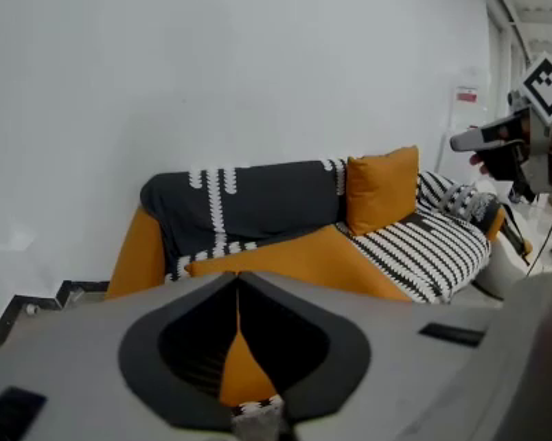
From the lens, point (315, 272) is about 57 cm away.
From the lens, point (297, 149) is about 86 cm away.
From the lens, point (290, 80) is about 70 cm away.
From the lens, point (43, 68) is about 27 cm away.
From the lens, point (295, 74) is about 70 cm away.
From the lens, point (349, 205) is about 93 cm away.
